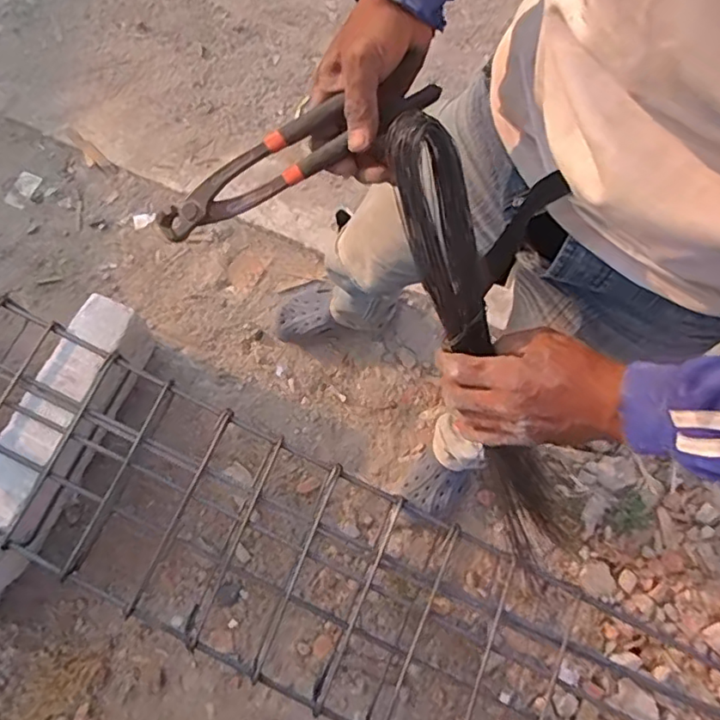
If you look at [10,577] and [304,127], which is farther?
[10,577]

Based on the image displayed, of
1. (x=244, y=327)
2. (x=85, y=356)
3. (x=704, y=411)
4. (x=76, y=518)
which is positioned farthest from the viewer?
(x=244, y=327)

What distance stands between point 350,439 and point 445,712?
1.618 ft

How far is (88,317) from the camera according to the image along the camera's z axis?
39.77 inches

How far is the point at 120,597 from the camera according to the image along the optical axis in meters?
1.07

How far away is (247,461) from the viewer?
1174 millimetres

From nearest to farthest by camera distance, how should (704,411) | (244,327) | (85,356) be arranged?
(704,411) → (85,356) → (244,327)

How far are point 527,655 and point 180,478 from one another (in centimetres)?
71.4

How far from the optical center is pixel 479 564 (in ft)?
3.86

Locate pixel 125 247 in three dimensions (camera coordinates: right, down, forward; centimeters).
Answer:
(-52.8, -25.2, 126.0)

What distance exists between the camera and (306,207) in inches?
50.67

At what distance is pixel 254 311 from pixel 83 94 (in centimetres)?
69.1

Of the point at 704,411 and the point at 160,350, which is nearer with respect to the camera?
the point at 704,411

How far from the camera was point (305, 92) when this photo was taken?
54.72 inches

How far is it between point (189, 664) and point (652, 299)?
0.99m

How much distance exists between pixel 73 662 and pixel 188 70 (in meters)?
1.29

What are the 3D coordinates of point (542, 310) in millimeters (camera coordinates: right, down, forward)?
(179, -51, 596)

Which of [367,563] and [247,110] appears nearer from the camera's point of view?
[367,563]

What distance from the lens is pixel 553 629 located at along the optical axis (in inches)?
45.14

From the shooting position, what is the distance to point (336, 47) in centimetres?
38.9

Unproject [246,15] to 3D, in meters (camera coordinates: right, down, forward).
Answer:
(-0.299, -0.906, 1.450)

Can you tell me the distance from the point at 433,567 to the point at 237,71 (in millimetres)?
1212

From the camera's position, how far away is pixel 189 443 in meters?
1.18
